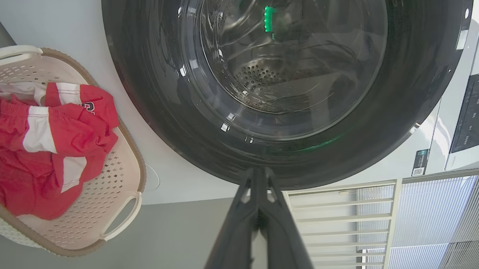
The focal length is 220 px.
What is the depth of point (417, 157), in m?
0.445
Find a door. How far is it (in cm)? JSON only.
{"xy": [421, 93], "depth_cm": 31.6}
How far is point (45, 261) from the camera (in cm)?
39.6
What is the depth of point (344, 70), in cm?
35.7
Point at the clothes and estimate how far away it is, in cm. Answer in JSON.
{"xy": [36, 151], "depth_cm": 29.7}
